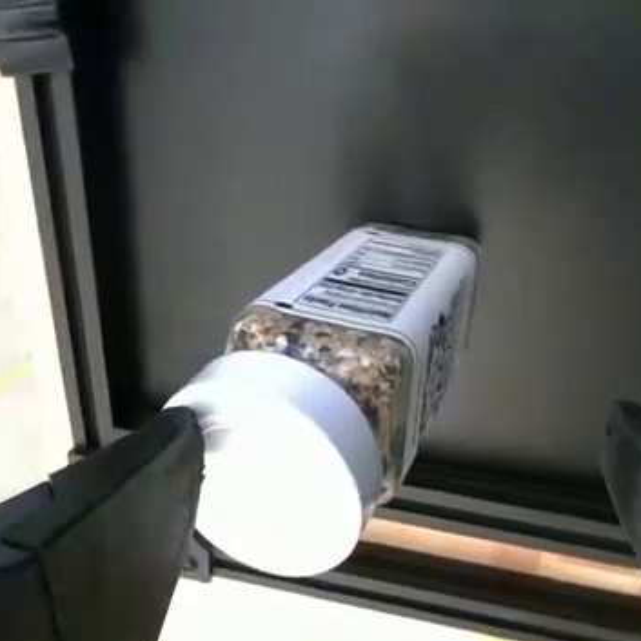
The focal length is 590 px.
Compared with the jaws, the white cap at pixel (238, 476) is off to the left.
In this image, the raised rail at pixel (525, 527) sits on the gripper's right.
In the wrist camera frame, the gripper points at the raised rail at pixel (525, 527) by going down.
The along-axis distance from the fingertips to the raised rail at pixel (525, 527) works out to 10.5 centimeters.
